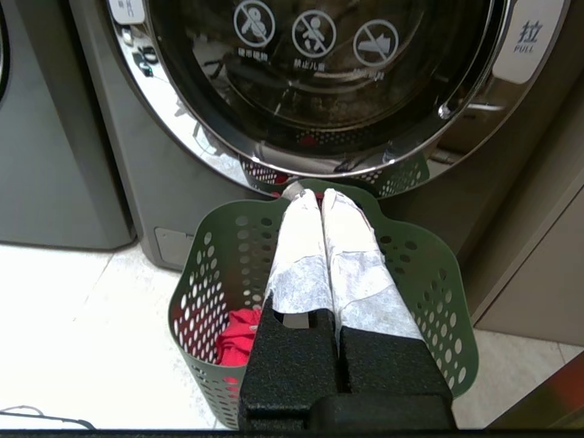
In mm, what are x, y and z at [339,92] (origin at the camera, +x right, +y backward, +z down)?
(61, -520, -165)

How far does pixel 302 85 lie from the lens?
52.1 cm

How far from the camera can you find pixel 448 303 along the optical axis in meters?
0.576

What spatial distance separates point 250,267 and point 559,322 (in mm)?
618

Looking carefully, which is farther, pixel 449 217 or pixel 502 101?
pixel 449 217

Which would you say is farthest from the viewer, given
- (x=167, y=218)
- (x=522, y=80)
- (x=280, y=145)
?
(x=167, y=218)

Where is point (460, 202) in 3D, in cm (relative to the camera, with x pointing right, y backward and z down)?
(26.8, -63.7, -2.7)

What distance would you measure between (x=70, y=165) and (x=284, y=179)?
41.8 cm

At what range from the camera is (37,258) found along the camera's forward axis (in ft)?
2.897

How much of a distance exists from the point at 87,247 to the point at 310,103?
0.635m

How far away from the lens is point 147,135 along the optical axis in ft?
2.057

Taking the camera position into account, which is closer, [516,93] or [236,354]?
[516,93]

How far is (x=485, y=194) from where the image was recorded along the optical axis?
0.627 meters

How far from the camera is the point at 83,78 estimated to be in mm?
633

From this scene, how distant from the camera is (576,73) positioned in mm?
499

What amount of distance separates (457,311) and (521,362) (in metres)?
0.379

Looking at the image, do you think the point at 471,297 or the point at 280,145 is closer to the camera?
the point at 280,145

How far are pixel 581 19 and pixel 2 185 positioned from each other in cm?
95.3

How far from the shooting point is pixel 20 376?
706 millimetres

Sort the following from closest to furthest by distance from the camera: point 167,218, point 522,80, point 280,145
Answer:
point 522,80, point 280,145, point 167,218

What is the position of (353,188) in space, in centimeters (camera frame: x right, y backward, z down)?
(9.0, -58.6, -4.4)

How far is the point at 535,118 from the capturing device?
532 millimetres

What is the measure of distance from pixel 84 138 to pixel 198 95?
0.910 ft
